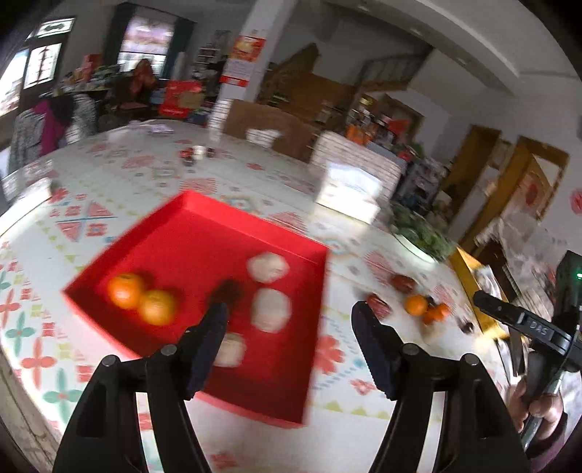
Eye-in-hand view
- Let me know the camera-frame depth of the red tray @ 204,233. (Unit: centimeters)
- 29.2 centimeters
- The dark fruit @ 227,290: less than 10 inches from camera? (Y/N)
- Y
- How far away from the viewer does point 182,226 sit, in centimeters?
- 28.5 centimeters
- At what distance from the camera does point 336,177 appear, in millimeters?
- 487 millimeters
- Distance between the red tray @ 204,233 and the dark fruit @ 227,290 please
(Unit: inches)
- 4.7 inches
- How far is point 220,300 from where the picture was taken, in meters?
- 0.198 meters
